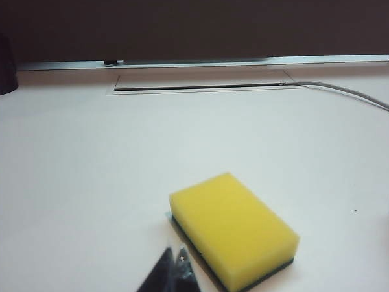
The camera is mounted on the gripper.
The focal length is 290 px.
[request] Give me the depth of the sponge at column 233, row 230.
[reply] 249 millimeters
[request] Please report the distance between the lens and pixel column 166, row 74.
[reply] 665 millimeters
[request] In terms of distance to the camera, which is greater: pixel column 67, row 121 or pixel column 65, row 2?
[reply] pixel column 65, row 2
[request] closer one? pixel column 276, row 109 / pixel column 14, row 34
[reply] pixel column 276, row 109
[request] What's the distance to pixel column 40, row 174 from the camera position?
[reply] 366 millimeters
[request] From where this photo was taken, how far away is pixel column 55, row 51?
[reply] 652 millimeters
